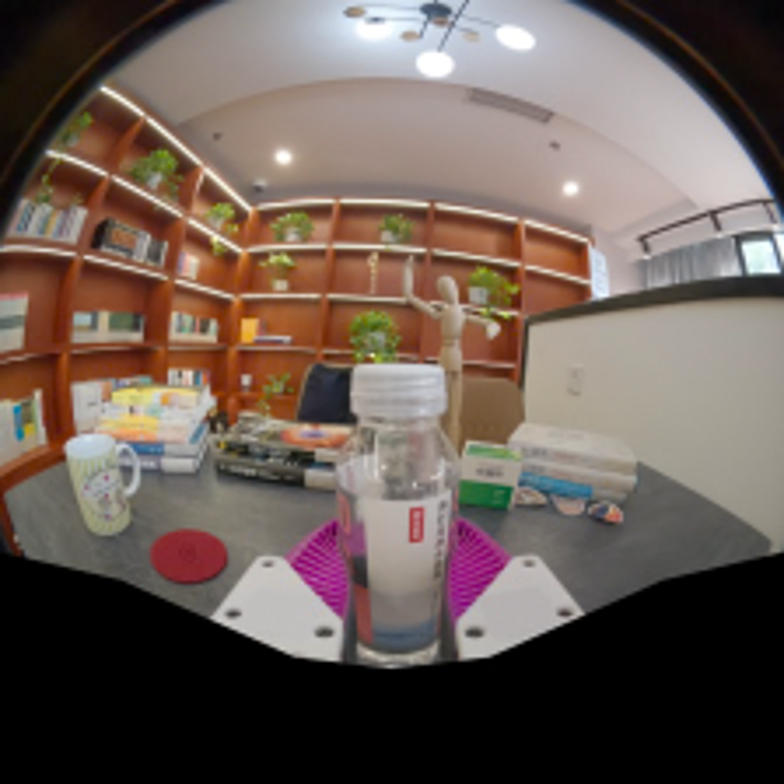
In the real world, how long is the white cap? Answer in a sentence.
Judging from the image, the white cap is about 3.2 cm long.
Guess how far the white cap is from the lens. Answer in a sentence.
The camera is separated from the white cap by 10.3 cm.
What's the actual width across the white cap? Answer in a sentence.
The white cap has a width of 1.6 cm.
